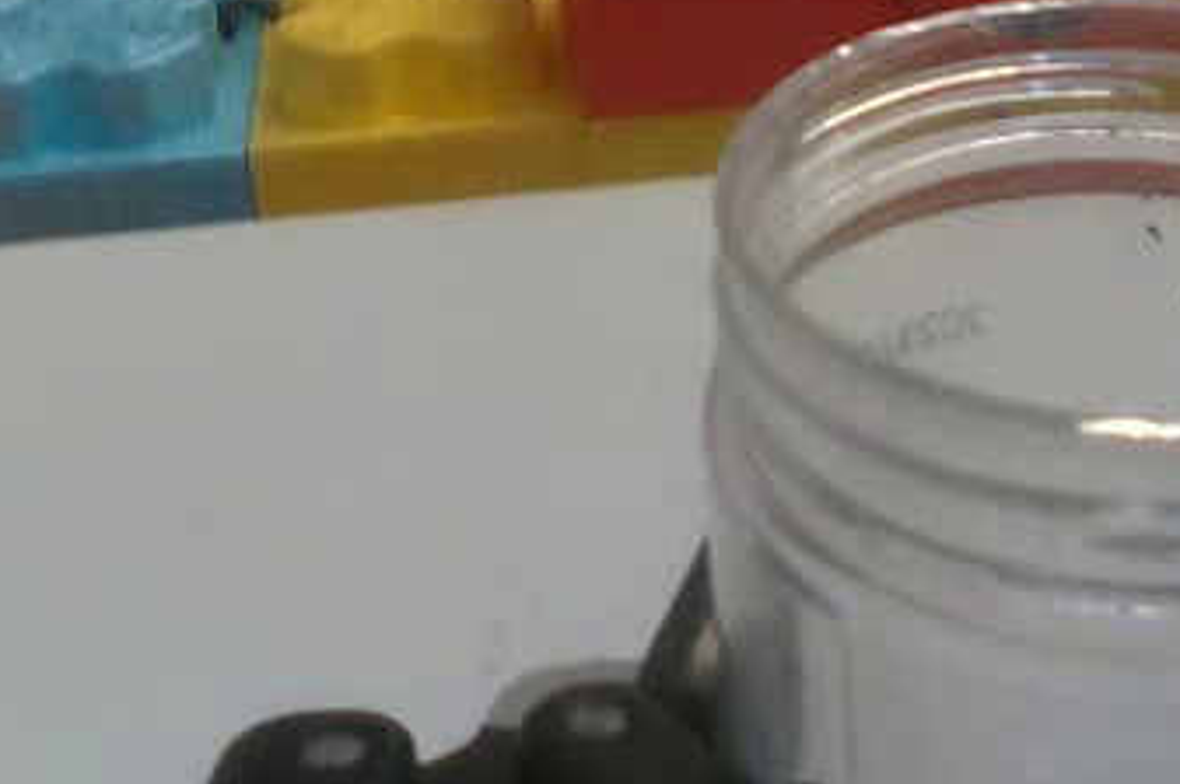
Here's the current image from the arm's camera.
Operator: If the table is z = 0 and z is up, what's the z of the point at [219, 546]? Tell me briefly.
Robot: Its height is 0.000m.
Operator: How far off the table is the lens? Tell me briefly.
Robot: It's 0.307m up.
